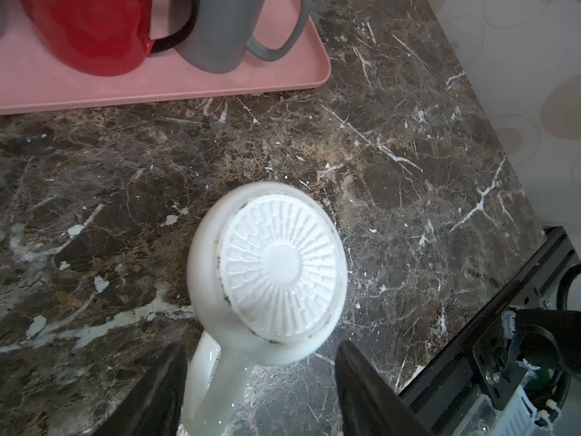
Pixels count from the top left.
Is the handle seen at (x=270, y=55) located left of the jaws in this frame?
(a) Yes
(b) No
(b) No

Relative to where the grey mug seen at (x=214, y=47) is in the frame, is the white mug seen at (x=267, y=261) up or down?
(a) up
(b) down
(b) down

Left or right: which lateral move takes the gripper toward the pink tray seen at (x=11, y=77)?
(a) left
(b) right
(a) left

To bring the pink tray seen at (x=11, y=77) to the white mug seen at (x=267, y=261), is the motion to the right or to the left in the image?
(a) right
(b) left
(a) right

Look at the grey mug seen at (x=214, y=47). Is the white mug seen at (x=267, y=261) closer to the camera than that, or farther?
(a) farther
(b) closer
(b) closer

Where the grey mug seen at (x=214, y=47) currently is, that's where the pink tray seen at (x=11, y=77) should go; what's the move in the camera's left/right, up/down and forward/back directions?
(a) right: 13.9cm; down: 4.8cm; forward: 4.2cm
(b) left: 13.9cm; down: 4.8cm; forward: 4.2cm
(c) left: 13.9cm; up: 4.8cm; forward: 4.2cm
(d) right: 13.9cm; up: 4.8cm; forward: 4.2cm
(d) right: 13.9cm; up: 4.8cm; forward: 4.2cm

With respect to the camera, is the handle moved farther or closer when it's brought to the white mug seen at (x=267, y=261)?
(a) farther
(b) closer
(b) closer

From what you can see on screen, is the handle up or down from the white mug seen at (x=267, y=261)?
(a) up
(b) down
(a) up

